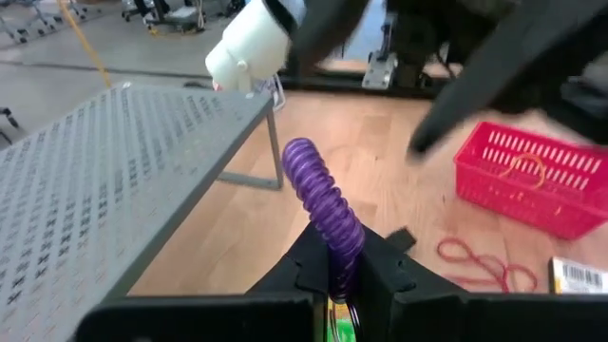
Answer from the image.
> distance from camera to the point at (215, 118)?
About 30 centimeters.
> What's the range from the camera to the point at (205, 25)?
About 400 centimeters.
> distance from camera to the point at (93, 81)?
About 301 centimeters.
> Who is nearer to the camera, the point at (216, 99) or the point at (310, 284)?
The point at (310, 284).
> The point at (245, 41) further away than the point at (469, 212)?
Yes.
